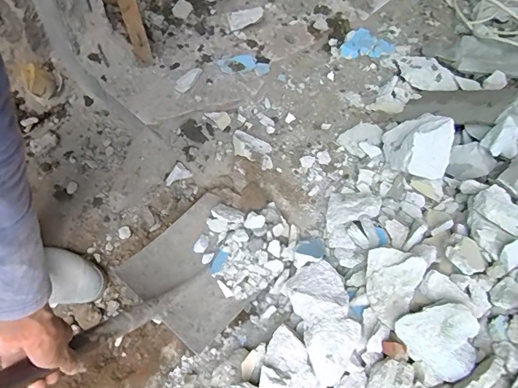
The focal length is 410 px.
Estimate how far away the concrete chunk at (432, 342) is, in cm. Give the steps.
Endpoints: (394, 328), (480, 328)
Actual size ≈ 13.8 cm
Size in the image = 480 - 394 = 86 px
Depth = focal length × actual size / size in the image = 410 × 13.8 / 86 = 65.8 cm
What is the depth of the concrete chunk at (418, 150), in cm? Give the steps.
Endpoints: (382, 138), (454, 138)
Actual size ≈ 15.4 cm
Size in the image = 454 - 382 = 72 px
Depth = focal length × actual size / size in the image = 410 × 15.4 / 72 = 87.7 cm
